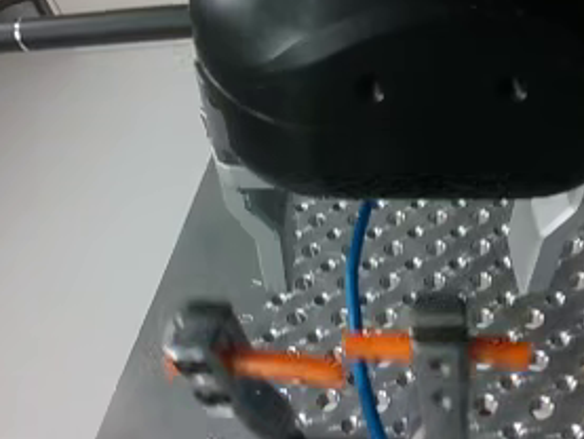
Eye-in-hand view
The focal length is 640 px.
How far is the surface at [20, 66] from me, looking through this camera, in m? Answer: approximately 2.036 metres
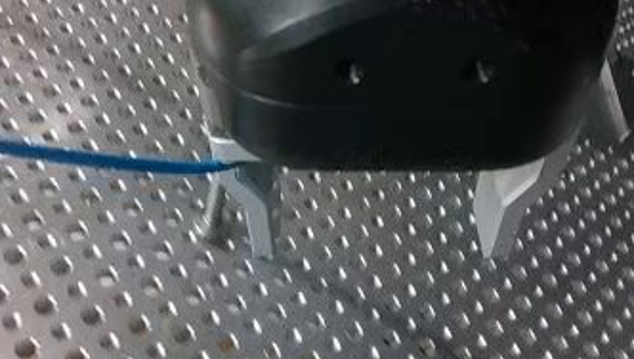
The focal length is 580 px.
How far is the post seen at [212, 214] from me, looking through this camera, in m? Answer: approximately 0.286 metres
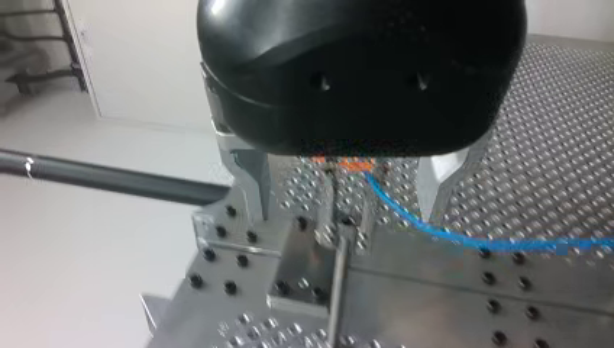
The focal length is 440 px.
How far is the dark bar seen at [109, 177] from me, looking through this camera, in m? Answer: approximately 0.518 metres
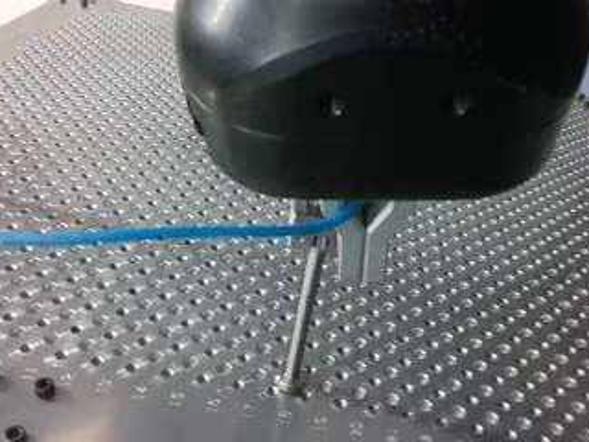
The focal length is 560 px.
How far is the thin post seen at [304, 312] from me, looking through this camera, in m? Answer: approximately 0.292 metres
